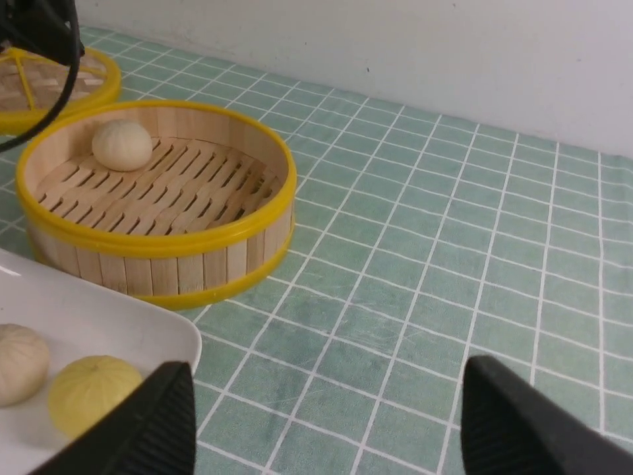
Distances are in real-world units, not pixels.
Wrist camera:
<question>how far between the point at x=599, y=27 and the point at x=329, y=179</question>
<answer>Straight line: 335 mm.</answer>
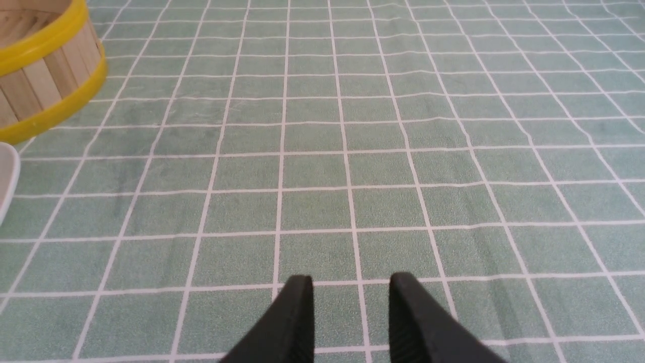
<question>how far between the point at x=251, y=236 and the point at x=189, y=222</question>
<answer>Straight line: 43 mm.</answer>
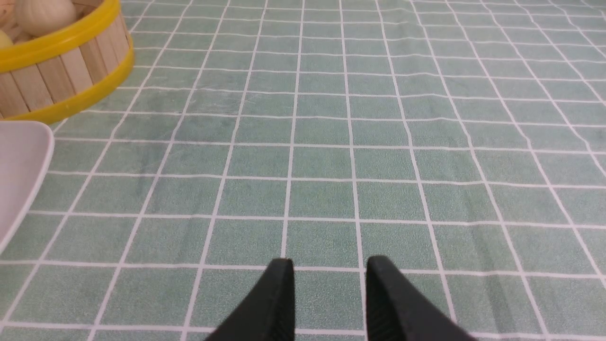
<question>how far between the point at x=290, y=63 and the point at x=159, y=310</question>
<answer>Straight line: 291 mm.</answer>
